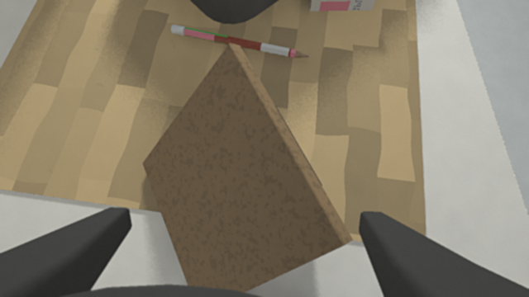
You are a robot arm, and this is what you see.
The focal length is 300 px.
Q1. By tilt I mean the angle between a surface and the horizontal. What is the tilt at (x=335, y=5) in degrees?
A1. 90

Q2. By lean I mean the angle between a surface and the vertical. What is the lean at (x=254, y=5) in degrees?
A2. 0

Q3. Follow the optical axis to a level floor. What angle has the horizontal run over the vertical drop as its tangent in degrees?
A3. 21

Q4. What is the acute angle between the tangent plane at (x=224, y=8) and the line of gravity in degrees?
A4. 0

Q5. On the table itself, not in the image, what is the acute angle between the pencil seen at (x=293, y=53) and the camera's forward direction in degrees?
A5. 73

